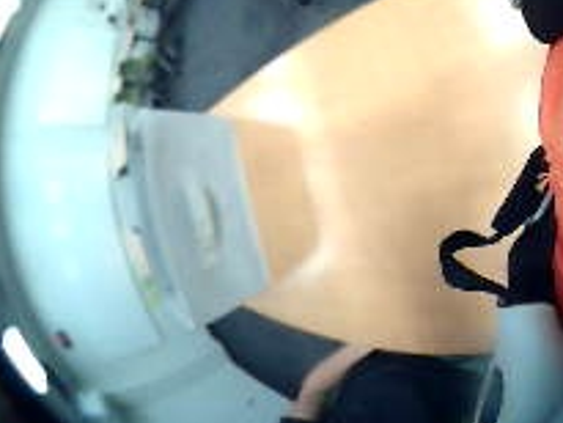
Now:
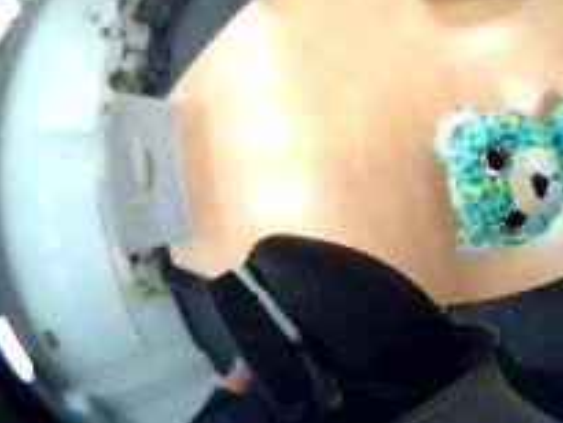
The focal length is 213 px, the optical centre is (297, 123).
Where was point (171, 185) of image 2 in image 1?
[252, 236]
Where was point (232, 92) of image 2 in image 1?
[383, 146]
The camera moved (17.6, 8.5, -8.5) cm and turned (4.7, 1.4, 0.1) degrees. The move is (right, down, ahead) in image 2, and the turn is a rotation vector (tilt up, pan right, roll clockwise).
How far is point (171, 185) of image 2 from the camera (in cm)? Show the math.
In image 1: (252, 236)
Lens distortion: too large to triangulate
Estimated depth: about 38.6 cm
